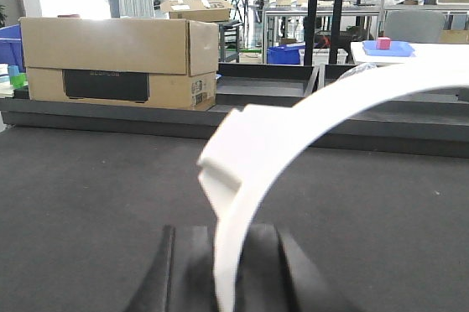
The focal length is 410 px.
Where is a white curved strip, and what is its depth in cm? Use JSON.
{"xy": [256, 142], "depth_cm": 9.7}
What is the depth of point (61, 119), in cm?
110.9
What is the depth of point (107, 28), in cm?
101.5
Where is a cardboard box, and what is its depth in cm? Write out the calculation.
Location: (135, 62)
Edge pixels: (24, 57), (217, 66)
Span in pixels = √((217 - 24)² + (66 - 57)²) = 193 px
Actual span ≈ 50.3 cm
Distance = focal length × actual span / span in pixels = 410 × 50.3 / 193 = 106.9 cm
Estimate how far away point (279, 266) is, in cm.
9.1
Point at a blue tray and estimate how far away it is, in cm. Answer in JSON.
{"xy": [400, 48], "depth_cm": 203.1}
